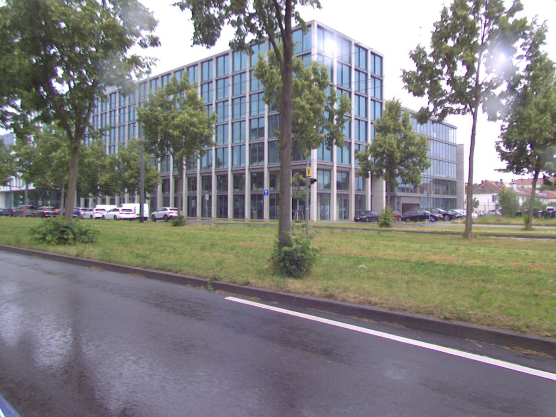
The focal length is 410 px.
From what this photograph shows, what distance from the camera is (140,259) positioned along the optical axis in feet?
41.1

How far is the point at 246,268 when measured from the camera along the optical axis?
10441 millimetres

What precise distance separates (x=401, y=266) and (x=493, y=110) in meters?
9.45

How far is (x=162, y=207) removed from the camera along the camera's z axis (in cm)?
7914

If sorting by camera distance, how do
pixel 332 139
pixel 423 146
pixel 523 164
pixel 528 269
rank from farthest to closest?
pixel 423 146 > pixel 523 164 > pixel 332 139 > pixel 528 269

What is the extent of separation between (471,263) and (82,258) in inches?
428

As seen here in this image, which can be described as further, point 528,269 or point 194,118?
point 194,118

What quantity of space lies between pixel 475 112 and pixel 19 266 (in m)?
16.5

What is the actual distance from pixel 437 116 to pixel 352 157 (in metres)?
39.5

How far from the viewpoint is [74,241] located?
1375 cm

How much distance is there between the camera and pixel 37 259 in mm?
12640

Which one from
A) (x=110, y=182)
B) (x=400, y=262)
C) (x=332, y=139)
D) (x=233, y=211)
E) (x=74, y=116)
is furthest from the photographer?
(x=233, y=211)

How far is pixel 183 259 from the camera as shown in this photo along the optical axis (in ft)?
38.9

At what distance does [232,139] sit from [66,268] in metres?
52.3

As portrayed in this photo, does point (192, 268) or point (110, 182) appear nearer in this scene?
point (192, 268)

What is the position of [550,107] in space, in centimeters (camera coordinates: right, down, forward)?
(1577, -568, 2218)

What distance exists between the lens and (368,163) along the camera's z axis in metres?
31.3

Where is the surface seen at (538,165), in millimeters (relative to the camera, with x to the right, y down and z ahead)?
(15594, -2511, 23121)

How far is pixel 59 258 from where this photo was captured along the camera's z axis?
12747mm

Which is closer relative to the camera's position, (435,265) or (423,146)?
(435,265)

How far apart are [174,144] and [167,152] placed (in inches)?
38.2

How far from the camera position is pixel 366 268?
9969 millimetres

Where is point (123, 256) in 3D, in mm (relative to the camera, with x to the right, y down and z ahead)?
(-4630, 1393, 12942)
